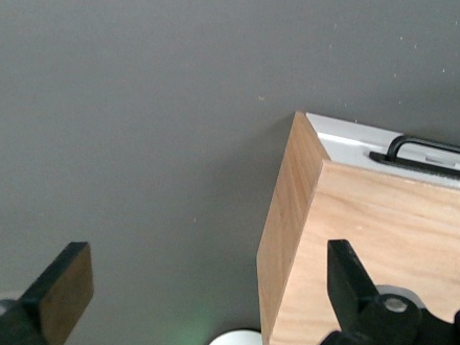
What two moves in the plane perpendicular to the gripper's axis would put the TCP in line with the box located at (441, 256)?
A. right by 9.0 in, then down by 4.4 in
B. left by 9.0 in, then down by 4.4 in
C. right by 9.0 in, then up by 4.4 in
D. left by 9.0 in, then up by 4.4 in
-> A
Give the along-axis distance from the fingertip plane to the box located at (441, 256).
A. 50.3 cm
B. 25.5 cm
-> B
